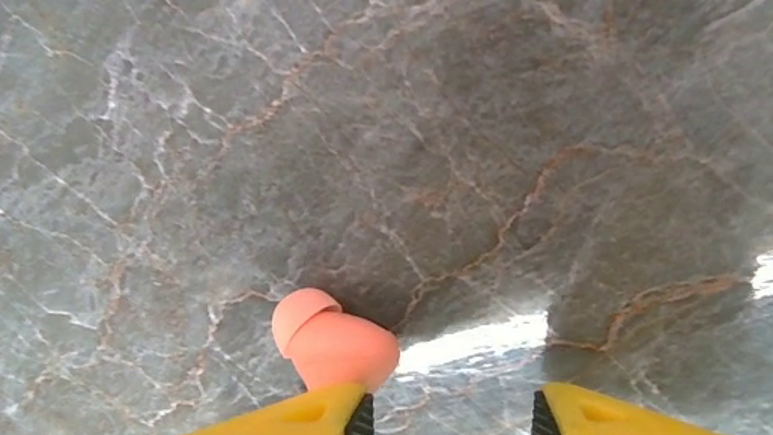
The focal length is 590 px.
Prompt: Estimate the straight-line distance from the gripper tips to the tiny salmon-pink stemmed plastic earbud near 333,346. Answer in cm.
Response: 2.3 cm

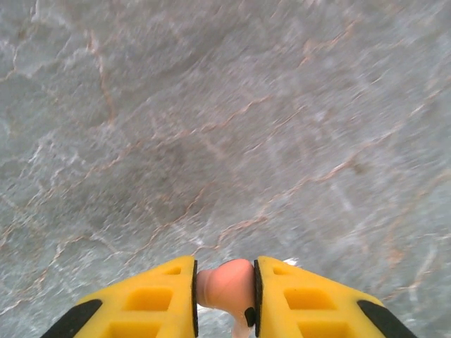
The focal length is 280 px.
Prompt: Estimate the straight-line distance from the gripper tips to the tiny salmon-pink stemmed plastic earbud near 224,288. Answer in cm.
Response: 0.8 cm

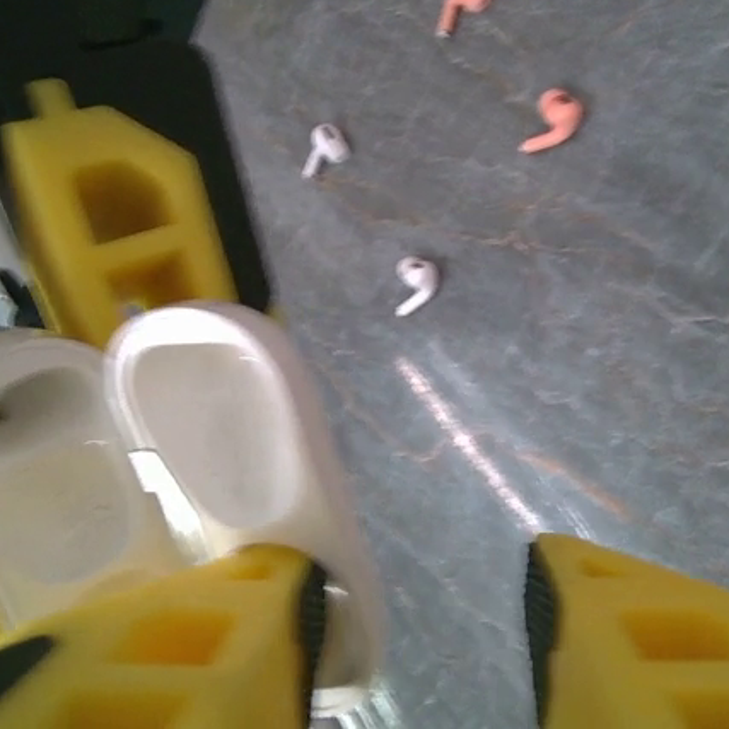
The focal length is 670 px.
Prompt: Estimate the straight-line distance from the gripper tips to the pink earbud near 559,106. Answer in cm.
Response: 24.6 cm

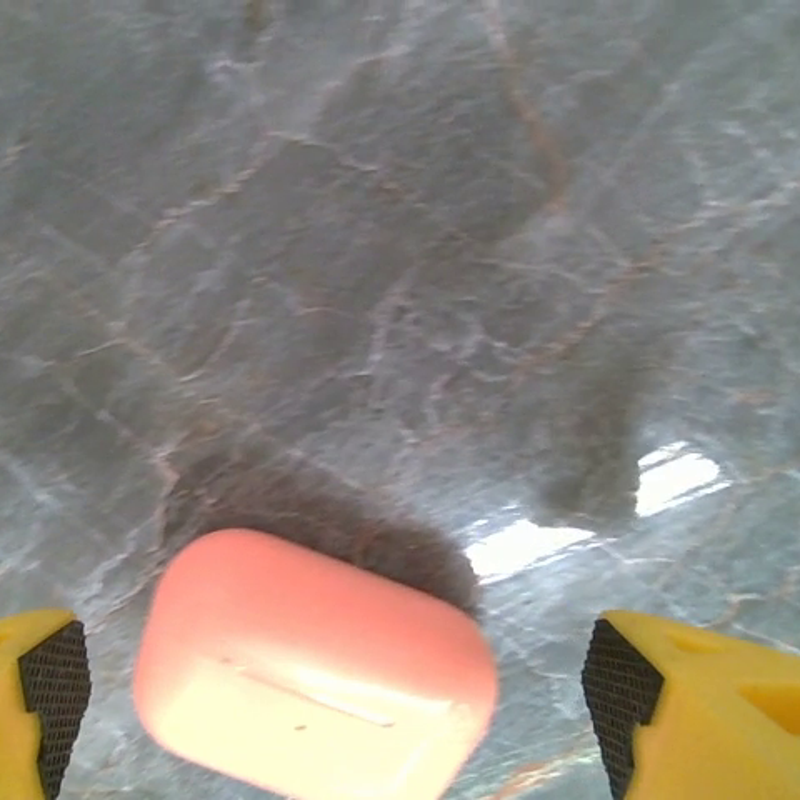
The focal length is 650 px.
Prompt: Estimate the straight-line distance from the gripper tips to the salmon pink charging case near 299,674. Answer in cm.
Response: 1.1 cm

